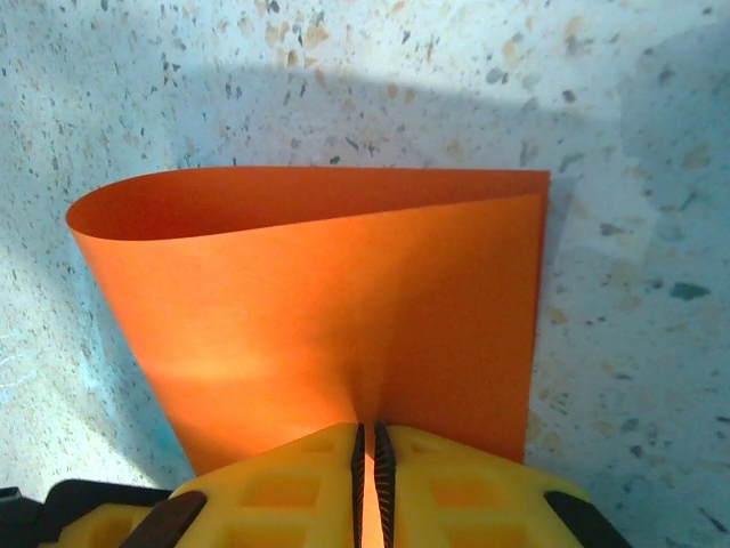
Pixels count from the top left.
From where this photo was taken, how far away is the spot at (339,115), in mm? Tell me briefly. That's 79 millimeters.
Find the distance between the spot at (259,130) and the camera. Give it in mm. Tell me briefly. 91 millimeters, roughly.
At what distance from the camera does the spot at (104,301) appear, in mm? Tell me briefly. About 154 millimeters.
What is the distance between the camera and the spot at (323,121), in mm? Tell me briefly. Somewhere near 81 millimeters.
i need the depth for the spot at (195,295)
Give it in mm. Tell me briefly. Estimated at 94 millimeters.
